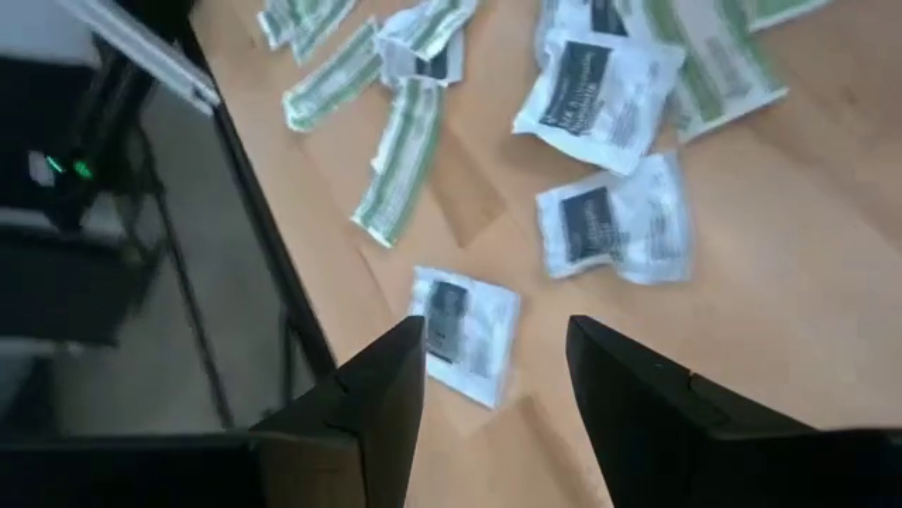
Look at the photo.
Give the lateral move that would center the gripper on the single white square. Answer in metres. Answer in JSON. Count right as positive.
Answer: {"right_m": -0.008}
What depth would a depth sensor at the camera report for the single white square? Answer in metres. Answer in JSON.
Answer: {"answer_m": 0.207}
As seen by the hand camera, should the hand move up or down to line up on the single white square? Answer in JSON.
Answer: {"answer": "down"}
